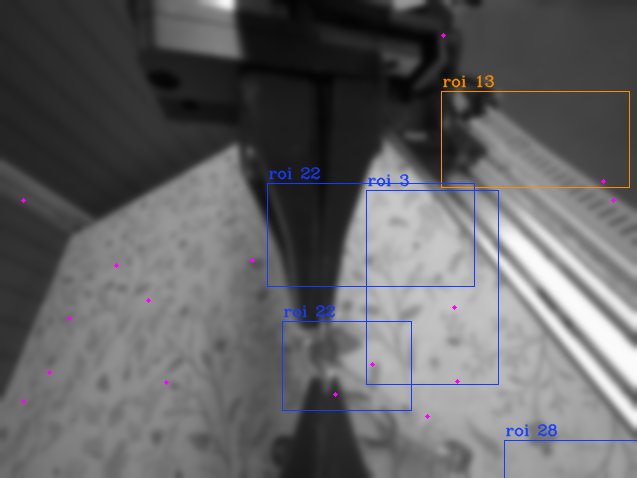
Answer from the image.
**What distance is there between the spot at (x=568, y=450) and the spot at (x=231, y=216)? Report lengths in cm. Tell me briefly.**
Approximately 45.9 centimeters.

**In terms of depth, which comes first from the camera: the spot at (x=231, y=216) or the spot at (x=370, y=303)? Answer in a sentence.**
That's the spot at (x=370, y=303).

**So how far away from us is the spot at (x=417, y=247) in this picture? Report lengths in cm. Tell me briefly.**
Approximately 30.6 centimeters.

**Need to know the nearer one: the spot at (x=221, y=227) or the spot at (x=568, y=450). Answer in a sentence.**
That's the spot at (x=568, y=450).

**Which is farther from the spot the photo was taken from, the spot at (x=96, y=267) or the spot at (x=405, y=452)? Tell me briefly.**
The spot at (x=96, y=267).

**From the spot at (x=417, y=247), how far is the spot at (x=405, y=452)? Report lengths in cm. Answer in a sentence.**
I get 18.2 centimeters.

